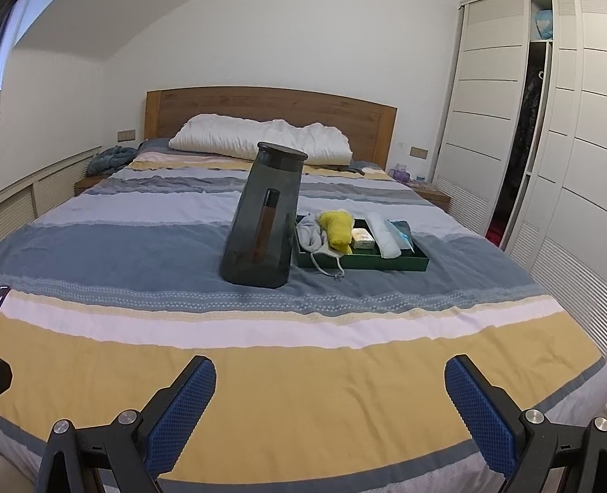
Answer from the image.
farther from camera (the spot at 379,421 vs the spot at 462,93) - the spot at 462,93
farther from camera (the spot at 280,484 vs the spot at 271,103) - the spot at 271,103
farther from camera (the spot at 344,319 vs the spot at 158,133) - the spot at 158,133
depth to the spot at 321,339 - 17in
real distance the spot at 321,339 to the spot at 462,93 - 87in
